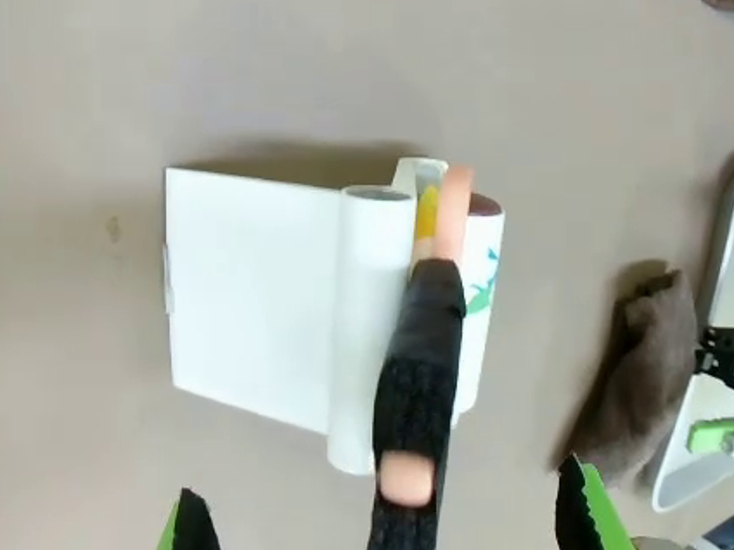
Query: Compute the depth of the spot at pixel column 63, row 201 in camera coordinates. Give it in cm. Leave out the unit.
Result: 23.7
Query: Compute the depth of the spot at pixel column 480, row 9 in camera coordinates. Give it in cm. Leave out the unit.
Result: 30.8
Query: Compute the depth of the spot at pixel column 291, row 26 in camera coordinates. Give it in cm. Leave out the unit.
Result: 26.4
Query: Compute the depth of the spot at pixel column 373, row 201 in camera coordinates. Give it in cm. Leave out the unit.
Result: 20.4
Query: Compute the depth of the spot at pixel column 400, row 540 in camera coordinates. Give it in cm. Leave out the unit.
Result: 16.2
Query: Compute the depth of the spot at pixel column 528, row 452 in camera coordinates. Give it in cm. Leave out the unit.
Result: 44.5
